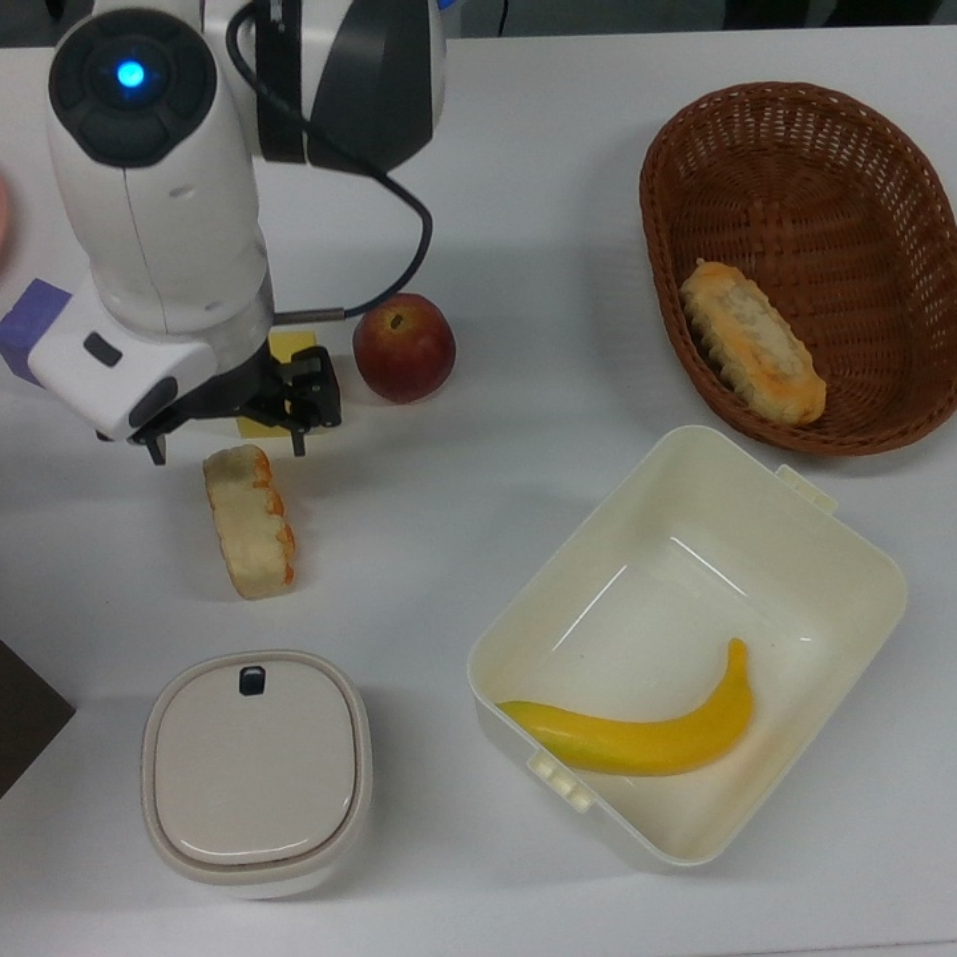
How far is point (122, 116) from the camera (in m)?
0.480
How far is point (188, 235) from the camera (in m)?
0.520
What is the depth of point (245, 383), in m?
0.668
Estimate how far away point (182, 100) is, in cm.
48.4
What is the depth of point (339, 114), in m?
0.560
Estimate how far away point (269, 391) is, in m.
0.716
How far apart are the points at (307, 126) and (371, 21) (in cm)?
5.7
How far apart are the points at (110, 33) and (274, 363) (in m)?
0.256
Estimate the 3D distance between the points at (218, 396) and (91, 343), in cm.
8.7
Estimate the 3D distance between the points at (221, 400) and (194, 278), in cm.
13.2
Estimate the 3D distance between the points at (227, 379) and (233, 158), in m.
0.168
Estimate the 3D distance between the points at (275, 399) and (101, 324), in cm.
16.3
